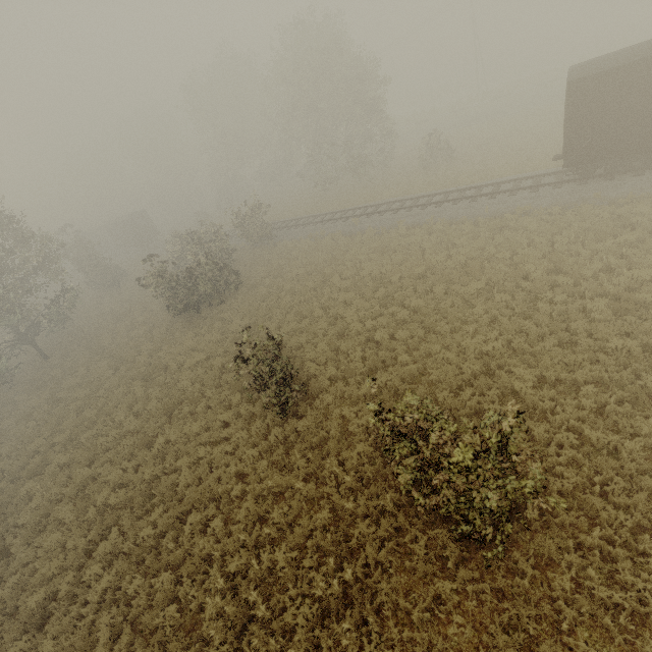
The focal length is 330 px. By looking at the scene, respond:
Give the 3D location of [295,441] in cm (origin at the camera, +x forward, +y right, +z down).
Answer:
(1119, -103, 397)

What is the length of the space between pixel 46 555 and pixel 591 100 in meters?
27.3

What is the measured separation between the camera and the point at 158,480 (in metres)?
11.8

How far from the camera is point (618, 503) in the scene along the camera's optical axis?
22.0ft

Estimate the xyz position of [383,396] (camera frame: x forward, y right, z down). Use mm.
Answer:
(10719, 1893, 2328)

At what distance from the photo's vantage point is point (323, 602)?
22.8ft

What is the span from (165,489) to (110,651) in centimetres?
387

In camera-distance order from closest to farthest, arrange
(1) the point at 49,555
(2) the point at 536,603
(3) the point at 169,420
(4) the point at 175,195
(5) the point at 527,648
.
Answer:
(5) the point at 527,648 → (2) the point at 536,603 → (1) the point at 49,555 → (3) the point at 169,420 → (4) the point at 175,195

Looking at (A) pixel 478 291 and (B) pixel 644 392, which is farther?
(A) pixel 478 291

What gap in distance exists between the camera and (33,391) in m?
21.3

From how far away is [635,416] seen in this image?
8.00m

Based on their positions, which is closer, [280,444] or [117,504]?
[280,444]

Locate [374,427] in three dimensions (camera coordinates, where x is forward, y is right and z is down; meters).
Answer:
(10.15, 1.51, 3.16)

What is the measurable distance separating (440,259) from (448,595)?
1326 centimetres

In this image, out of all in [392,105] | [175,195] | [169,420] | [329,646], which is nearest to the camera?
[329,646]

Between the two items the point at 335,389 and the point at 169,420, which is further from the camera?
the point at 169,420

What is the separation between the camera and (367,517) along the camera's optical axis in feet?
27.7

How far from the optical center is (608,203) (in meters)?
15.0

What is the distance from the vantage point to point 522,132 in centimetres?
2781
